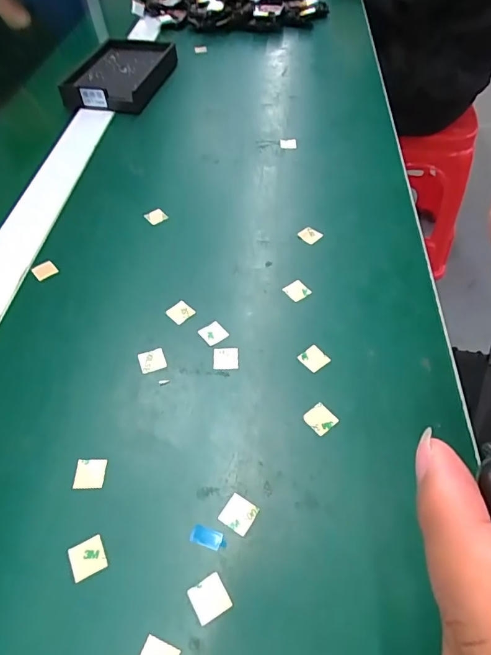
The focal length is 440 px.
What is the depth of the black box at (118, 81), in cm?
51.2
